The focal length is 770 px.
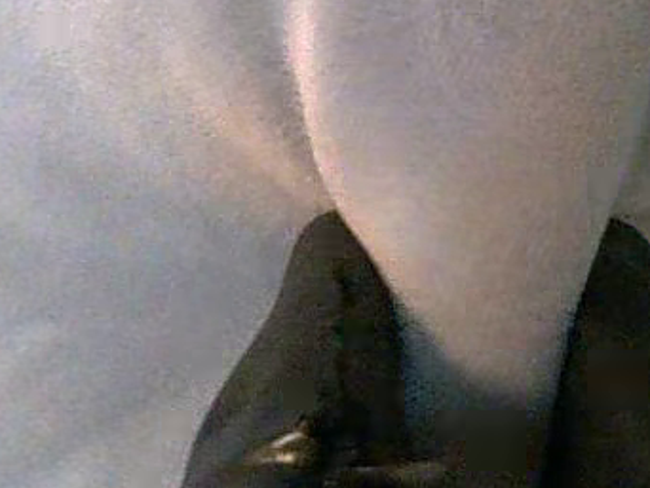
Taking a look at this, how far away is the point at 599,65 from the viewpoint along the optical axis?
0.208ft

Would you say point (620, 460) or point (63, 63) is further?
point (63, 63)

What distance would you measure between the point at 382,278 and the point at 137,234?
0.159 ft

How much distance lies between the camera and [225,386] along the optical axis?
2.71 inches

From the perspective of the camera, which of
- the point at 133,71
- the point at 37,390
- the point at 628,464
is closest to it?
the point at 628,464

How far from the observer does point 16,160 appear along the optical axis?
0.116m

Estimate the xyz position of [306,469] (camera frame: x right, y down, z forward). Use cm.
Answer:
(-0.1, 1.8, 6.3)

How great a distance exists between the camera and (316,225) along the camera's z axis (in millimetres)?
74

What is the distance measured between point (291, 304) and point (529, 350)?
0.021 meters

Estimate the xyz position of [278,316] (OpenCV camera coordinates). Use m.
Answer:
(-0.004, 0.006, 0.069)

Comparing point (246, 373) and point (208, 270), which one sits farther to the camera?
point (208, 270)

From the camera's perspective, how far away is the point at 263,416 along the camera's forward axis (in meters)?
0.065

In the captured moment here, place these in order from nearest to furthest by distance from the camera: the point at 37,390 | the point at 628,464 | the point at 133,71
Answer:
the point at 628,464
the point at 133,71
the point at 37,390

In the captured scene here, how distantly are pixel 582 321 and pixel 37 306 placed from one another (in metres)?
0.088

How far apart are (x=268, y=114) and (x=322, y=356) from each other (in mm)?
31

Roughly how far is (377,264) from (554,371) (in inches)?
0.73

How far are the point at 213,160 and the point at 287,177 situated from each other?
1.2cm

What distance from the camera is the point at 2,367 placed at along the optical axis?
0.131 m

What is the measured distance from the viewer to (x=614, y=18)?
62 mm

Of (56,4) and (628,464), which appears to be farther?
(56,4)

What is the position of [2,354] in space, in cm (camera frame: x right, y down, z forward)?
(-5.1, 1.7, 13.0)

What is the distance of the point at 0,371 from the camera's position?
5.15 inches

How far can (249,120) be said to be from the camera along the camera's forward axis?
8.7 centimetres
